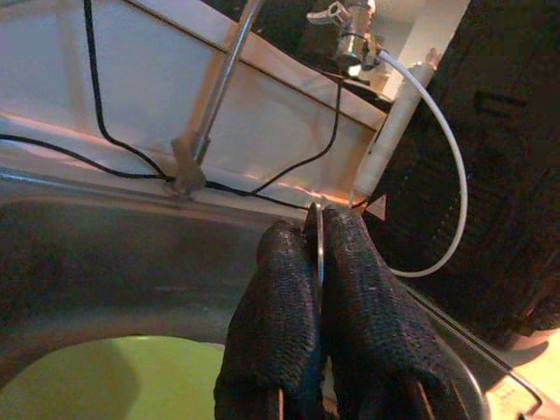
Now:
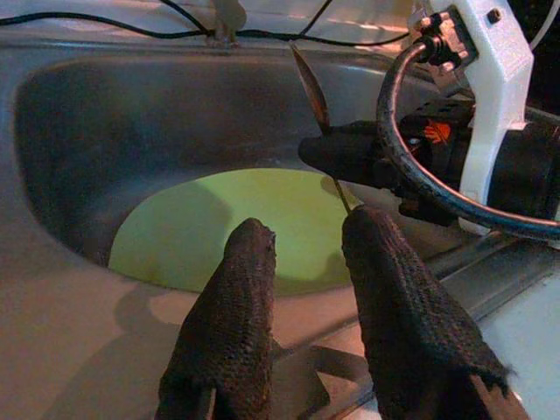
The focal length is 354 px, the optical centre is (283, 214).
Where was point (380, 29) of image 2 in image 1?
[322, 197]
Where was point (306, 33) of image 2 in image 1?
[258, 192]
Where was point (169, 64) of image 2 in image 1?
[119, 209]
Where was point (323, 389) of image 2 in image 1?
out of view
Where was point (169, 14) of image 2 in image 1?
[133, 156]
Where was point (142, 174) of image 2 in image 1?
[53, 311]
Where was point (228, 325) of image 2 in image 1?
on the gripper
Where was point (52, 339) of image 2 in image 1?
out of view
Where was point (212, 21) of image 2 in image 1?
[174, 168]
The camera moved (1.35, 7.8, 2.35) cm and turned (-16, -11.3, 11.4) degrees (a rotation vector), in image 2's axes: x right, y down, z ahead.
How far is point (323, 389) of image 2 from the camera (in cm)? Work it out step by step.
Same point in image 1: out of view, so can't triangulate
Estimated depth ≈ 9.8 cm
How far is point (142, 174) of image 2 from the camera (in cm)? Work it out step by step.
Same point in image 1: (53, 311)
Lens distortion: small
Corrected for the turn = (53, 311) rotated by (16, 11.3, -11.4) degrees = (161, 237)
Shift in y = 237 - 174 = 63 px
Pixels from centre = 237 - 214 = 23 px
Depth = (focal length * move down - pixels from centre * move ahead) / shift = (354 * 7.8 - 23 * 2.35) / 63 = (2761.2 - 54.05) / 63 = 2707.15 / 63 = 43.0 cm
